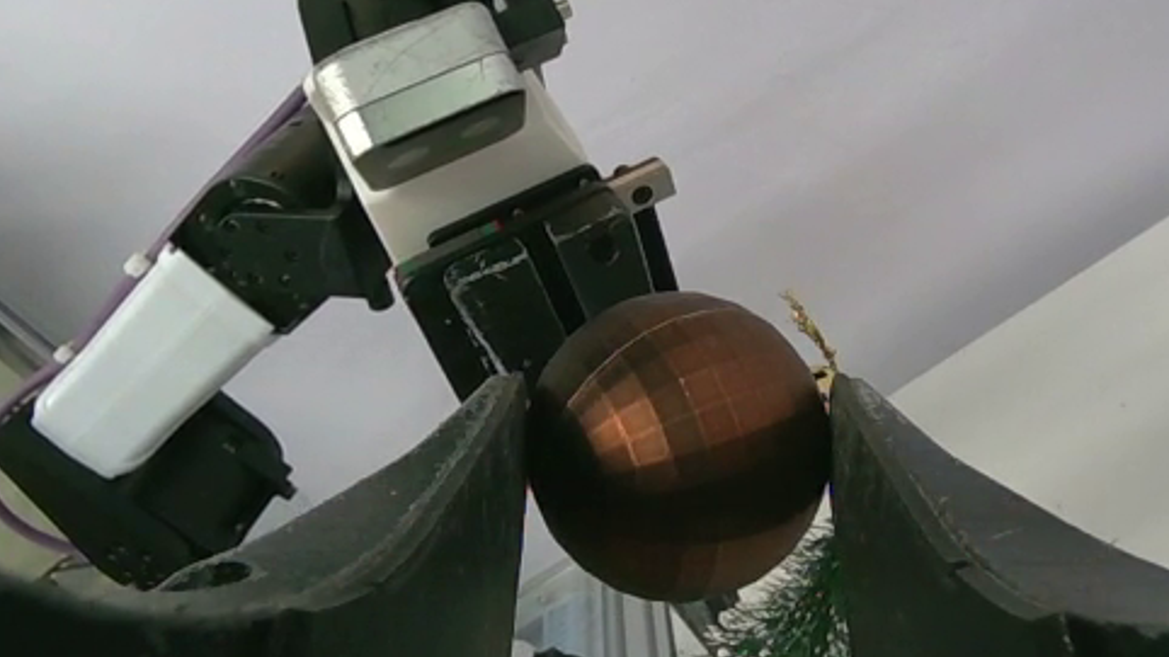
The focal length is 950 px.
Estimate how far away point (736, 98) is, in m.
0.76
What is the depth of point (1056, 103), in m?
0.79
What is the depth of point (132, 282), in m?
0.41
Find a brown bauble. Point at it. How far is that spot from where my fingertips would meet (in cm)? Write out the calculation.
Where the fingertips would meet: pixel (682, 395), depth ≈ 14.9 cm
Brown bauble: pixel (675, 415), depth ≈ 13.4 cm
Ahead = object depth - fingertip depth = 13.4 - 14.9 = -1.5 cm
Right of the fingertips ≈ -0.1 cm
Down from the fingertips ≈ 0.1 cm
Distance = sqrt(ahead^2 + right^2 + down^2) = sqrt((-1.5)^2 + (-0.1)^2 + 0.1^2) = 1.5 cm
